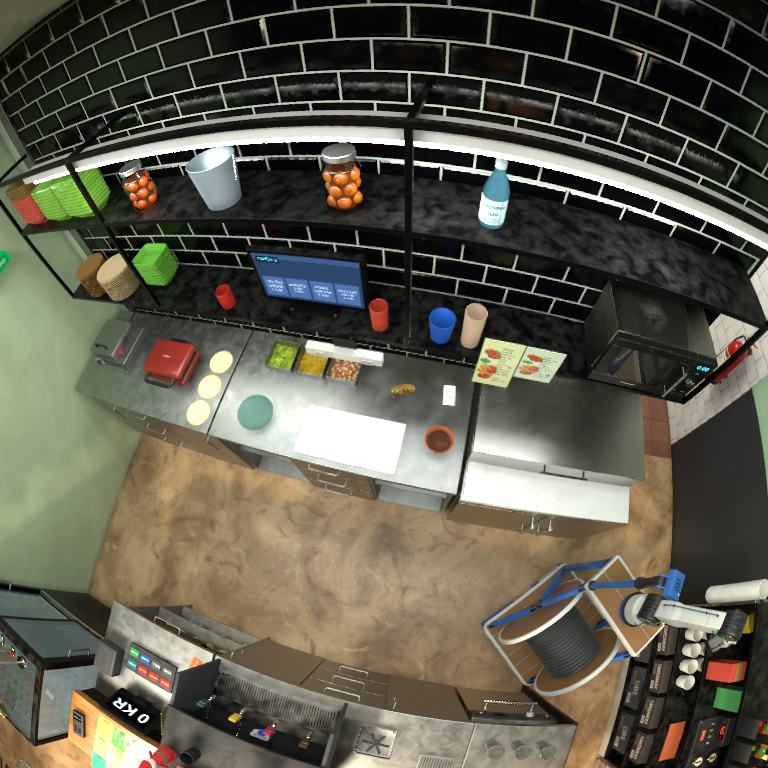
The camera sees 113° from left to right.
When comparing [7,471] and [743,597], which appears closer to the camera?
[743,597]

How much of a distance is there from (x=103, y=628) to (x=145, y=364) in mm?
1797

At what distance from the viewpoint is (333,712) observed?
4.033ft

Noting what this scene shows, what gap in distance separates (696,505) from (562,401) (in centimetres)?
164.3

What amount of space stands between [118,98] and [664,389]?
93.94 inches

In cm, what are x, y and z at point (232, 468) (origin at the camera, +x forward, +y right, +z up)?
(272.4, -114.0, -63.6)

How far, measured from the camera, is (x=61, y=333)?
1.887m

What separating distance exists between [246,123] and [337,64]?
0.335 m

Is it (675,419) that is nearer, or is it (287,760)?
(287,760)

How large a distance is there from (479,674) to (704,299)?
7.980 ft

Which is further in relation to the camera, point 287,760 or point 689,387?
point 689,387

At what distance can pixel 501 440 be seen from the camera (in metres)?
1.686

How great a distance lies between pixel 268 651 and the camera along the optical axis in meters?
1.765

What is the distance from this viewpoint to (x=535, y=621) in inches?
64.73

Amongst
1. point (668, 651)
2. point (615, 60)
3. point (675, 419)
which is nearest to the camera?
point (615, 60)

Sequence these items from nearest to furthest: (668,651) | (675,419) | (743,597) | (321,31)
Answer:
(321,31) → (743,597) → (668,651) → (675,419)

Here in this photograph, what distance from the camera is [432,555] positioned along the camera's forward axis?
239.0 centimetres

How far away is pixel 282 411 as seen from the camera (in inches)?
76.43

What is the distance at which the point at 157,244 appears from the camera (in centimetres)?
161.6

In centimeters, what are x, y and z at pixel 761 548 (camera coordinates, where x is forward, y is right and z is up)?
(131.2, 215.0, -93.7)

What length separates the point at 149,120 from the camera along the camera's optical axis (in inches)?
40.60

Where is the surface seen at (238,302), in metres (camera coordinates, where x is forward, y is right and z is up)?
(1.628, -0.651, 0.365)

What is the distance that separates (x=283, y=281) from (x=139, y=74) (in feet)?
3.332
